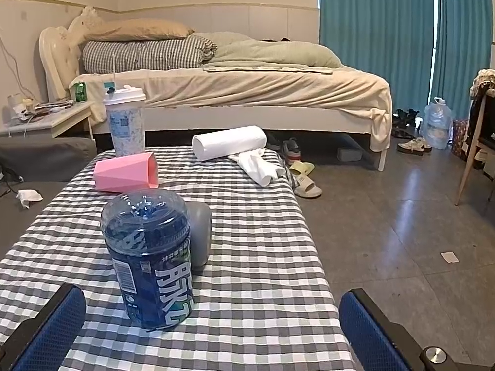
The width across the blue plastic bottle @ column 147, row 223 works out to 6.0 centimeters.
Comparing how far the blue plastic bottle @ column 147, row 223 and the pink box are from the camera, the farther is the pink box.
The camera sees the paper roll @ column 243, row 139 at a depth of 59.4 centimeters.
